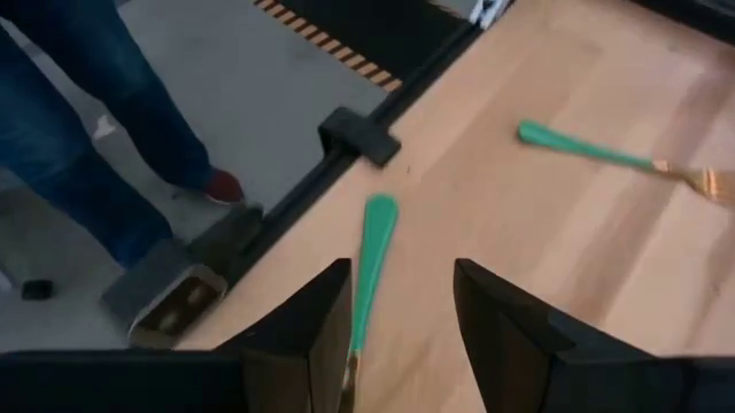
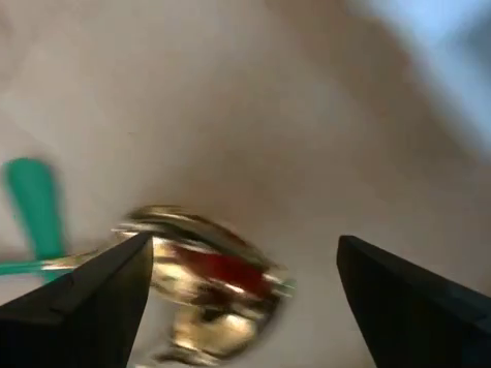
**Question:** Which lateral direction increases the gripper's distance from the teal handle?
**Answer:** right

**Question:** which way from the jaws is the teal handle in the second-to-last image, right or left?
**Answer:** right

